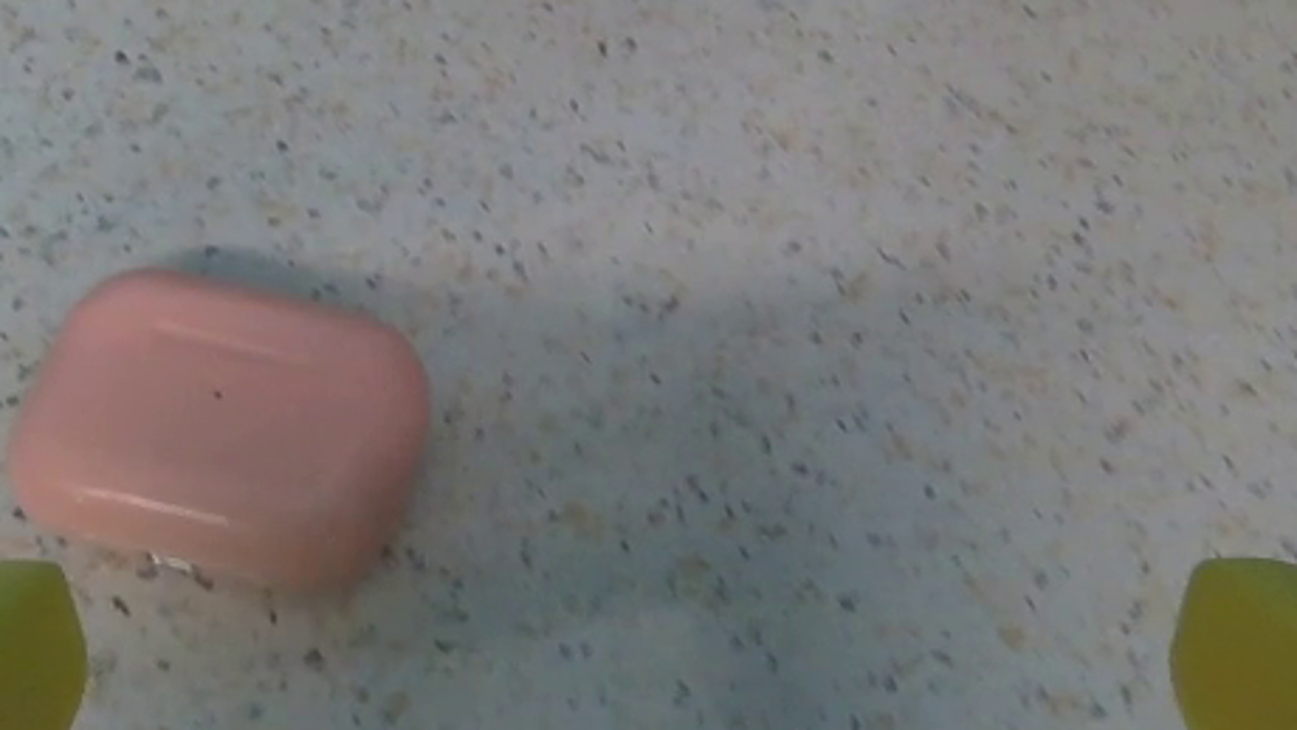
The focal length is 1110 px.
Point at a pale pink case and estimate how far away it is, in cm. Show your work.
Pixel: (212, 424)
Edges: (37, 383), (415, 473)
Size in the image = √((415 - 37)² + (473 - 383)²) = 389 px
Real size ≈ 5.8 cm
Distance = focal length × real size / size in the image = 1110 × 5.8 / 389 = 16.6 cm
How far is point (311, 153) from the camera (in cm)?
21.6
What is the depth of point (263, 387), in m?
0.166
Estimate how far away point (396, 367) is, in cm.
17.3
